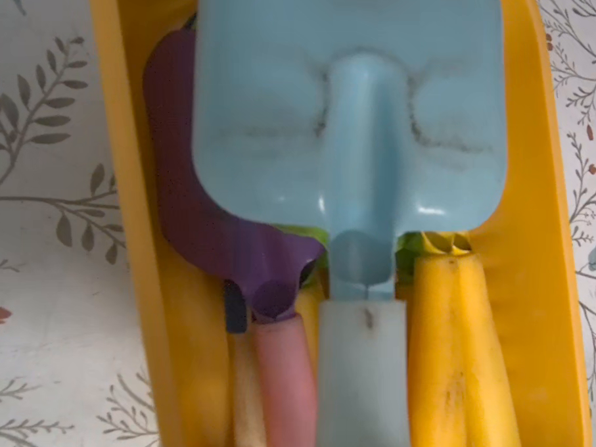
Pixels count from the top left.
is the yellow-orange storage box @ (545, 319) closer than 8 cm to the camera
No.
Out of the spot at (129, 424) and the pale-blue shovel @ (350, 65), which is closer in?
pale-blue shovel @ (350, 65)
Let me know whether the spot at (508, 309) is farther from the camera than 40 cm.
No.
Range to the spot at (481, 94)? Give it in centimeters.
9.7
